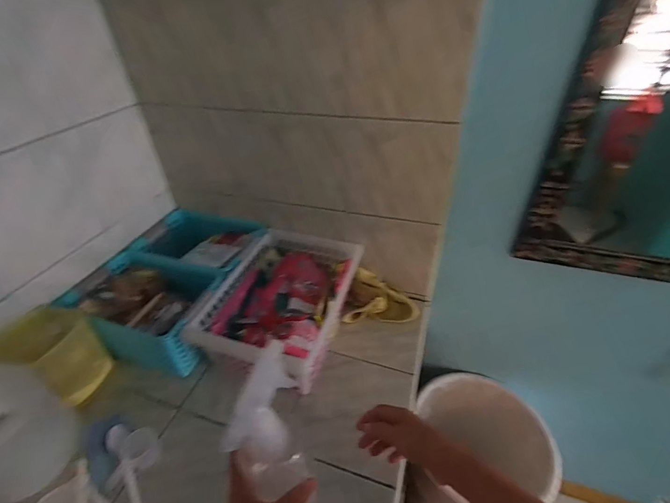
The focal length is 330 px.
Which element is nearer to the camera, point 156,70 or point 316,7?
point 316,7

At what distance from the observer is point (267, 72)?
1.939ft

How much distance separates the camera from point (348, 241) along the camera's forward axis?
75.5cm

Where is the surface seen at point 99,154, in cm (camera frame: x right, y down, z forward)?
(-48.9, -20.1, 69.4)

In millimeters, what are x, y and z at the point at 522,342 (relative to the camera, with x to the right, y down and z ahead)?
(876, 425, 1560)

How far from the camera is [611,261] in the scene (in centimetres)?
59.7

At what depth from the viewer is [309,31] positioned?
1.730 feet

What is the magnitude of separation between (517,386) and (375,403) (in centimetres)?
128.2

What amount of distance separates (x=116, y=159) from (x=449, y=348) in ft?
5.292

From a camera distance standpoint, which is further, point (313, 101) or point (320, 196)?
point (320, 196)

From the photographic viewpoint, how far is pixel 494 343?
162.3cm

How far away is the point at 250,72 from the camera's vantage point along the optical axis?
0.599m

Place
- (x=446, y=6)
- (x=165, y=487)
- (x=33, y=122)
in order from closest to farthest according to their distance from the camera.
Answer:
1. (x=446, y=6)
2. (x=165, y=487)
3. (x=33, y=122)

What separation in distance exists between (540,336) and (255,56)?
1.608 m

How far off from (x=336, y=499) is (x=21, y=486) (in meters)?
0.439

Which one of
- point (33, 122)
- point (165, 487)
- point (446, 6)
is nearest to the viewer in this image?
point (446, 6)

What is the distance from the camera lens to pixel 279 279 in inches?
29.65

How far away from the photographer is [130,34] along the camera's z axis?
60.9cm

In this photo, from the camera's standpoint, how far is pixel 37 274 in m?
0.589

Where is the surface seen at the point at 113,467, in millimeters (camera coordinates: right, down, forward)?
(-343, 334, 517)

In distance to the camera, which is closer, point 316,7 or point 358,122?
point 316,7

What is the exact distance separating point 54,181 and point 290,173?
1.448 feet

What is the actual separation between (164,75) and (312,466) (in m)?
0.751
